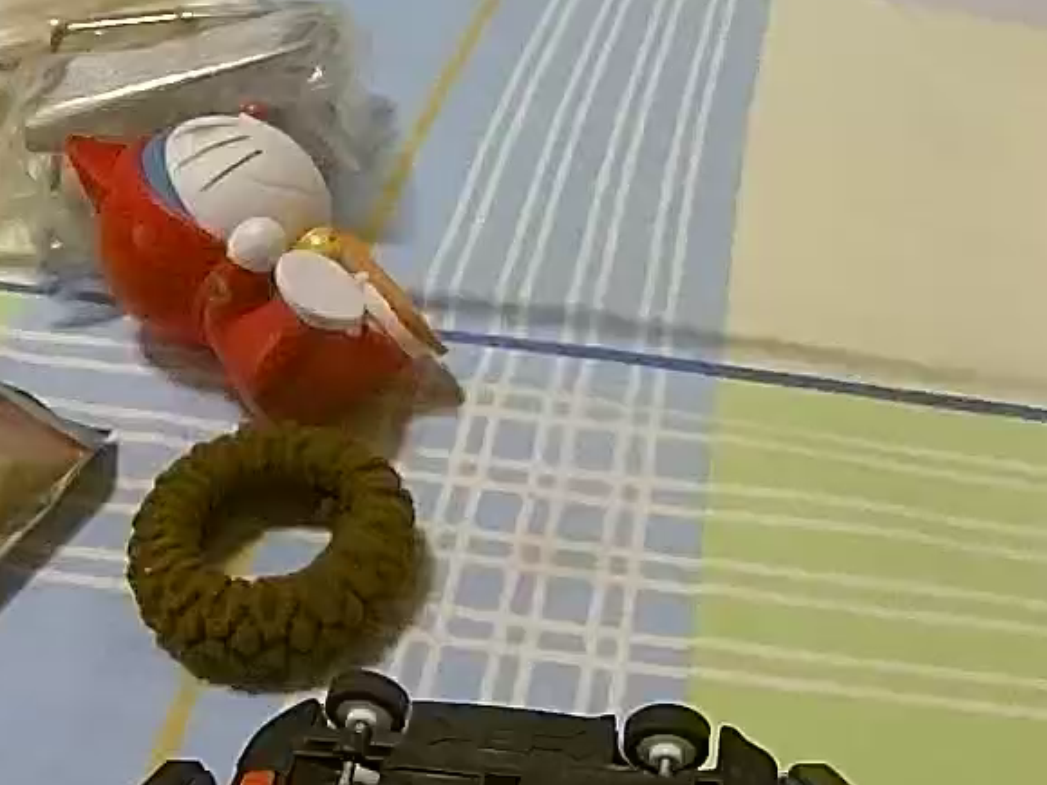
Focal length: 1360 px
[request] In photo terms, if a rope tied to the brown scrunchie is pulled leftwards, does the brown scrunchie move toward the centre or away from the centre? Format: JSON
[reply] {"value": "away from the centre"}
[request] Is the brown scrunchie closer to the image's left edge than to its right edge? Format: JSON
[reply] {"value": "yes"}
